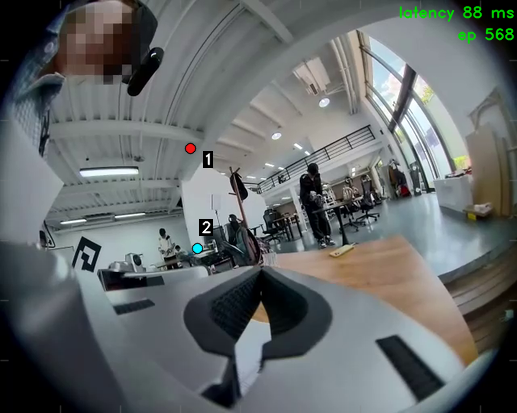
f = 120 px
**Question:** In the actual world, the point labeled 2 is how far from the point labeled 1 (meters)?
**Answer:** 2.35 metres.

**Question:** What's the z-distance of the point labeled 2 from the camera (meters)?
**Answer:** 2.80 metres.

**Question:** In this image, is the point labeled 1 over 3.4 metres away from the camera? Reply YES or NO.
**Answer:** NO.

